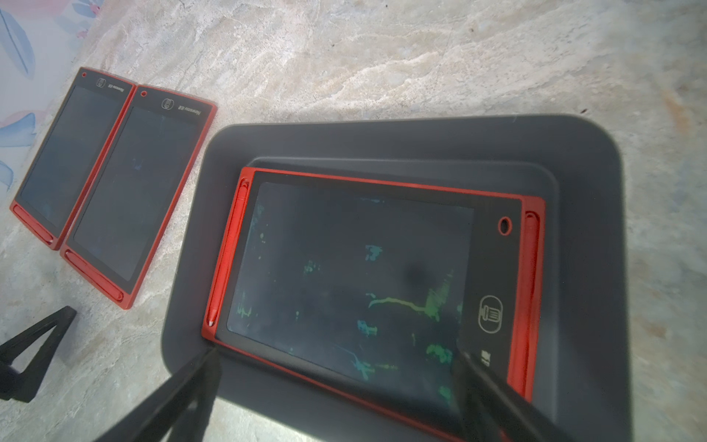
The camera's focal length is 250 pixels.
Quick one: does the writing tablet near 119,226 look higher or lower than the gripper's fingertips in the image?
In the image, the writing tablet near 119,226 appears higher than the gripper's fingertips.
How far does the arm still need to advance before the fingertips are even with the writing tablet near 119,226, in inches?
Still 7.7 inches.
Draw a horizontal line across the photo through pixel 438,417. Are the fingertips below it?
No.
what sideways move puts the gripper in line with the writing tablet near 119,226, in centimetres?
26.1 centimetres left or so.
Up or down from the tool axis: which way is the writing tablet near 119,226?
Move the gripper down.
